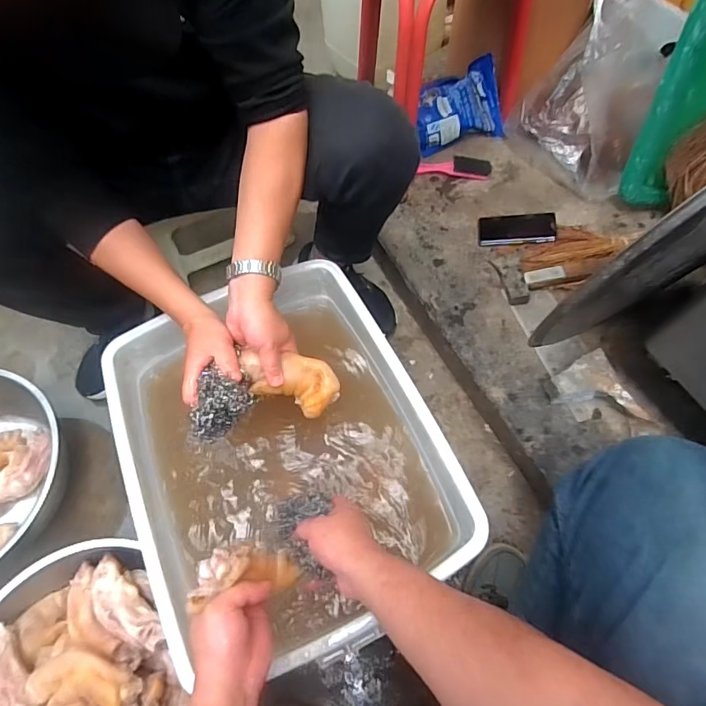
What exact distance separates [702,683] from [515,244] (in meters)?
0.806

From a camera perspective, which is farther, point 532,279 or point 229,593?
point 532,279

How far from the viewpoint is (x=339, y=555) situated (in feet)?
1.553

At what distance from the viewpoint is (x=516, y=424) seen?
83.7cm

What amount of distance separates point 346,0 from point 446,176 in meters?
0.500

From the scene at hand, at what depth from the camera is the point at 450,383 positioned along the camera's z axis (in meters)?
0.969

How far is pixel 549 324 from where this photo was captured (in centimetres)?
60.0

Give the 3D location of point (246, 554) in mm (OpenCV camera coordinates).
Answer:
(-102, 192, 449)

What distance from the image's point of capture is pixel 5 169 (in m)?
0.590

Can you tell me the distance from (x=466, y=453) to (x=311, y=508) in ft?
1.388

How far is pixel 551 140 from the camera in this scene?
3.419 feet

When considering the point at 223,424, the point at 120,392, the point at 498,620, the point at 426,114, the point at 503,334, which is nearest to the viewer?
the point at 498,620

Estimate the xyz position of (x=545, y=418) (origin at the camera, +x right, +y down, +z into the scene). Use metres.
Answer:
(0.342, 0.116, 0.837)

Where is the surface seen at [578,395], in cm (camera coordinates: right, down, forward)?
(40.3, 7.6, 83.9)

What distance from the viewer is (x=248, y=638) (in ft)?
1.436

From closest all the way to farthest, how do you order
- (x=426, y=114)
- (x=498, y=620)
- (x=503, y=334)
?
(x=498, y=620) < (x=503, y=334) < (x=426, y=114)

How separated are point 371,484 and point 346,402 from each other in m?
0.131

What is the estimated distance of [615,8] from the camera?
0.857 metres

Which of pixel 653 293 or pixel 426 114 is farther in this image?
pixel 426 114

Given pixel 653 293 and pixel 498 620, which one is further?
pixel 653 293

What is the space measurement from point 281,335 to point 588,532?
0.419 metres

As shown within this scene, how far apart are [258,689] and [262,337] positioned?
37.7cm

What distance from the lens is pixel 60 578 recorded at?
0.745 meters
